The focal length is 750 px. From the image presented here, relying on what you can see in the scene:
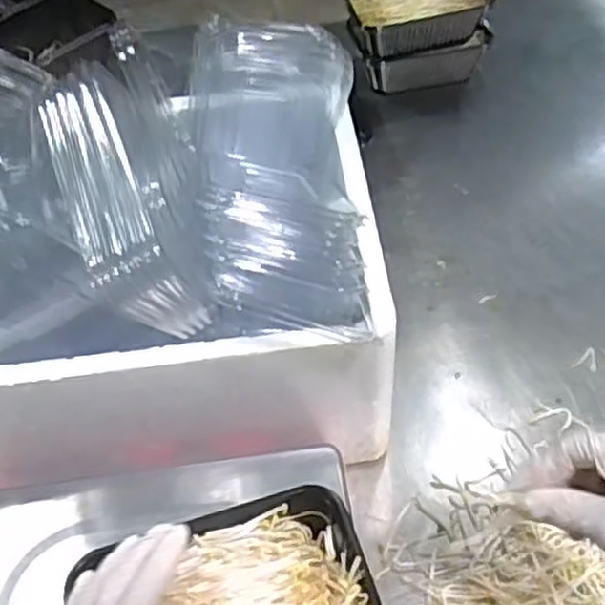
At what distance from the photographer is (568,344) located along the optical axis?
0.76 m

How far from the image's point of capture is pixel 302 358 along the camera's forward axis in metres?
0.55

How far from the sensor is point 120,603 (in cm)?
38.9

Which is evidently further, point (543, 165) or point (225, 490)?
point (543, 165)

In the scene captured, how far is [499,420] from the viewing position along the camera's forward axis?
0.71 m

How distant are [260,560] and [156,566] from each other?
2.78 inches

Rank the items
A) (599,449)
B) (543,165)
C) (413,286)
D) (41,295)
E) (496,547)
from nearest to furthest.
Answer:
(599,449)
(41,295)
(496,547)
(413,286)
(543,165)

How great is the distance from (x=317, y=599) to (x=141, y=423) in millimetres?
216

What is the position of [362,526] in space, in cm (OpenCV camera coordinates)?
(5.3, 19.8, 65.5)

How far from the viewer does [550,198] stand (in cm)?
89.9

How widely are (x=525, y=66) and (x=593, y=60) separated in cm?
9.2

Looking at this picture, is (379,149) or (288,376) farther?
(379,149)

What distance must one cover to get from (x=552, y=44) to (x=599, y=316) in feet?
1.62

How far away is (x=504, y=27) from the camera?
1.12m

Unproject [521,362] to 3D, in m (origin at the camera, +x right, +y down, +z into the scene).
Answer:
(0.223, 0.061, 0.754)

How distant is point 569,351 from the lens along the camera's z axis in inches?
29.68

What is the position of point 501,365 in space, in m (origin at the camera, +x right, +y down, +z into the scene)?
(0.203, 0.064, 0.754)

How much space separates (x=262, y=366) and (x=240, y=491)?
0.10 metres

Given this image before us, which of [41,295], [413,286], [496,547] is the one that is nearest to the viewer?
[41,295]

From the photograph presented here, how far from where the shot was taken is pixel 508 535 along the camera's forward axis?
2.058 feet

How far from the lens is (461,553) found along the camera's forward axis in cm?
62.3

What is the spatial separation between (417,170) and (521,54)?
0.29 meters

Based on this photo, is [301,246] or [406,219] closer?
[301,246]
